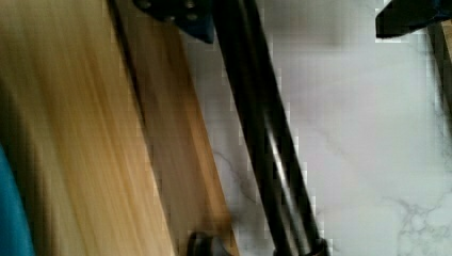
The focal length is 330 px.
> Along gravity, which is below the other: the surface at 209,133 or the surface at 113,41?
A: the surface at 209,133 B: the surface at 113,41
A: the surface at 209,133
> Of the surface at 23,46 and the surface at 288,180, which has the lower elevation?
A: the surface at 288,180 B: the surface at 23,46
A: the surface at 288,180
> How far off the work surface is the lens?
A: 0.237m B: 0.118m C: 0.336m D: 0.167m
A: 0.237m
